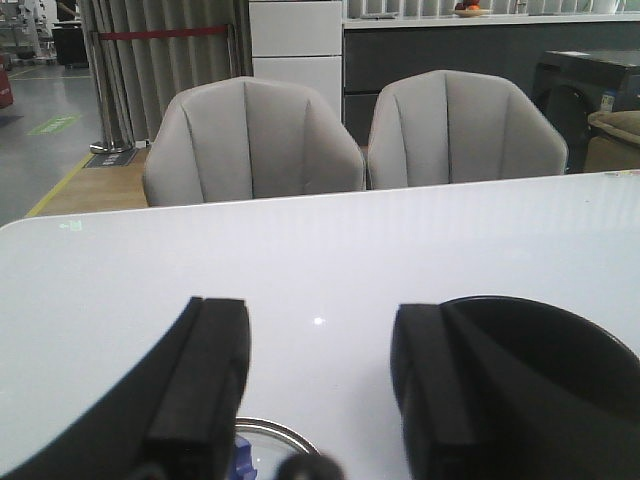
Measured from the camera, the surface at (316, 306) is 59 cm away.
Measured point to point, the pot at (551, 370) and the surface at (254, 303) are 33 cm apart.
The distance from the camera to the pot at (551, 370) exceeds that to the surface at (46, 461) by 36 cm.
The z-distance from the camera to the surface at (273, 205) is 88 cm.
